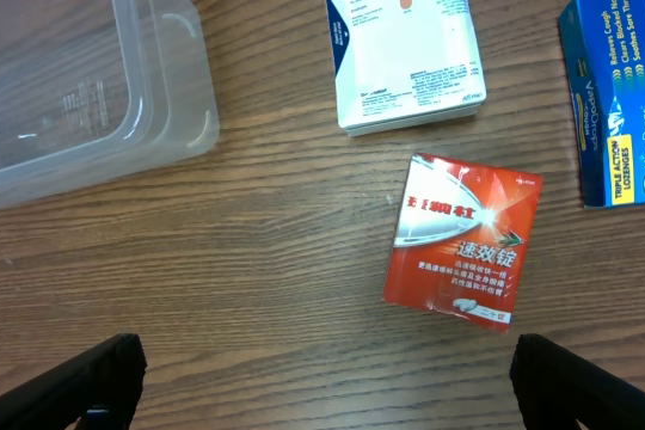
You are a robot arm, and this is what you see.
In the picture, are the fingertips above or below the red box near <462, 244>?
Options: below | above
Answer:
below
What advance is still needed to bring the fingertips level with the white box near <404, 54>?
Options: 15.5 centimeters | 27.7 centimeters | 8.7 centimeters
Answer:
15.5 centimeters
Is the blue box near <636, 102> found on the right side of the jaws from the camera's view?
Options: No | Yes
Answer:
Yes
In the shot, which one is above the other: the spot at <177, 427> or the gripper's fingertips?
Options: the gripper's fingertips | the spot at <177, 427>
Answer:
the gripper's fingertips
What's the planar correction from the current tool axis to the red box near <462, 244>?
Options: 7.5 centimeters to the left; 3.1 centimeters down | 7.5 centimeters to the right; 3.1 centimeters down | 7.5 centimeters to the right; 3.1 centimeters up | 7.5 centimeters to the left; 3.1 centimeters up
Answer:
7.5 centimeters to the right; 3.1 centimeters down
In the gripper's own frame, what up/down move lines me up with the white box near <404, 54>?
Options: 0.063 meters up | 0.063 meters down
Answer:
0.063 meters up
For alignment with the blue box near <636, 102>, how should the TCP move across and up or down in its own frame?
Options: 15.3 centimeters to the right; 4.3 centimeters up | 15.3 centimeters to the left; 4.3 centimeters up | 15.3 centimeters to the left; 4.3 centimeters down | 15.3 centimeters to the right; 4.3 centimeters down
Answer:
15.3 centimeters to the right; 4.3 centimeters up
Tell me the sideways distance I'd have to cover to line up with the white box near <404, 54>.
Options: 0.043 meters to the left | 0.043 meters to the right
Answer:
0.043 meters to the right
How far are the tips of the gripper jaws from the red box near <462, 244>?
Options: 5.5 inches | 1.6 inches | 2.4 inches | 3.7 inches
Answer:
5.5 inches
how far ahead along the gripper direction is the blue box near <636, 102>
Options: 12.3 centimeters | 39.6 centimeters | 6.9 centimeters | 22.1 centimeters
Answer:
12.3 centimeters
